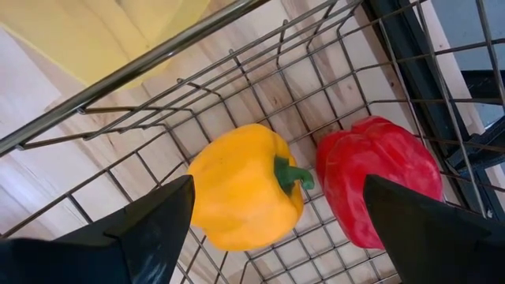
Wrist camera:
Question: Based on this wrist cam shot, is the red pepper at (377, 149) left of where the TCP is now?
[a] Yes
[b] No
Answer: b

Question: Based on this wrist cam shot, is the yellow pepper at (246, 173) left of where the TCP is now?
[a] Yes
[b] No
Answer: a

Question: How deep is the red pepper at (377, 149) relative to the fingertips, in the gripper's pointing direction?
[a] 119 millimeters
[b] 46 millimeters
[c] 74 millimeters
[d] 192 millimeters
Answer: b

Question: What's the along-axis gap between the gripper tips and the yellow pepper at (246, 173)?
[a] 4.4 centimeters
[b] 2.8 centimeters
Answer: b

